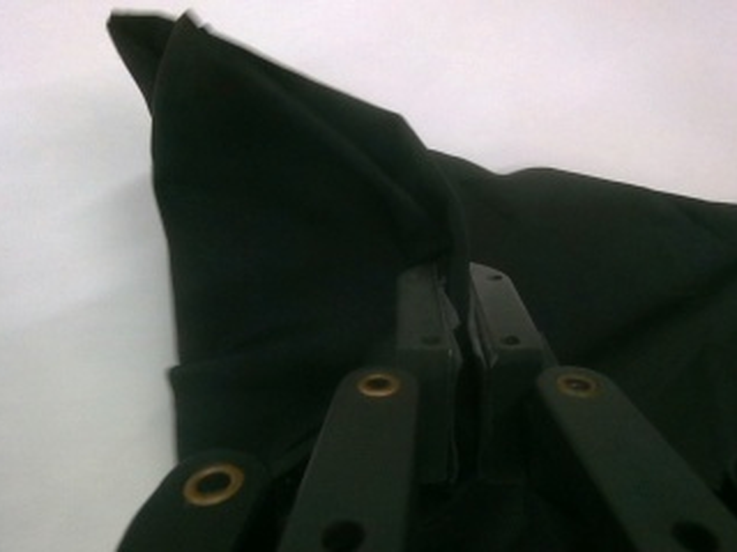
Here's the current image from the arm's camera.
### Tell me how far into the scene the surface at 526,194 sits, measured from the camera. Answer in cm. Answer in JSON.
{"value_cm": 19.9}

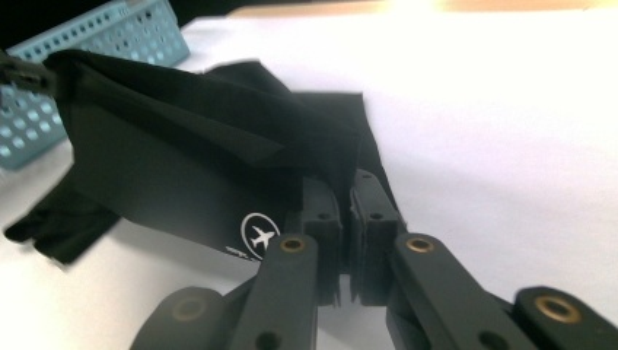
### Tell me how far into the scene the surface at 513,91 sits, measured from the camera. Answer in cm. Answer in JSON.
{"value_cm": 21.0}

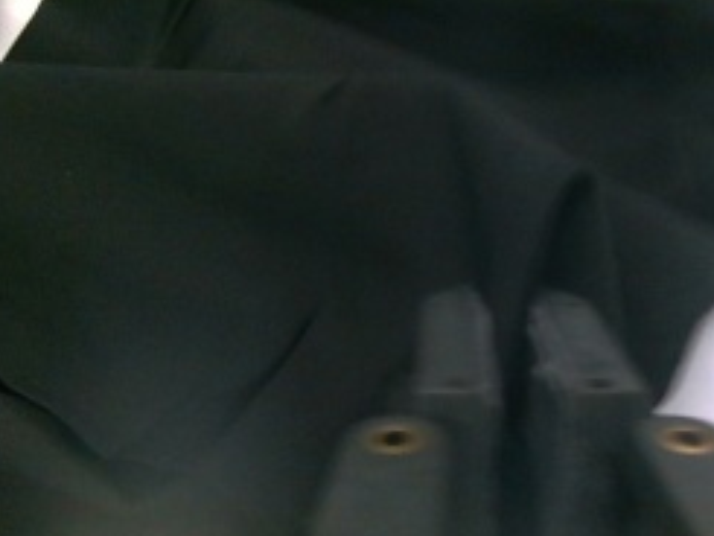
### Tell me how far into the scene the surface at 377,438 sits, measured from the camera. Answer in cm. Answer in JSON.
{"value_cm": 6.9}

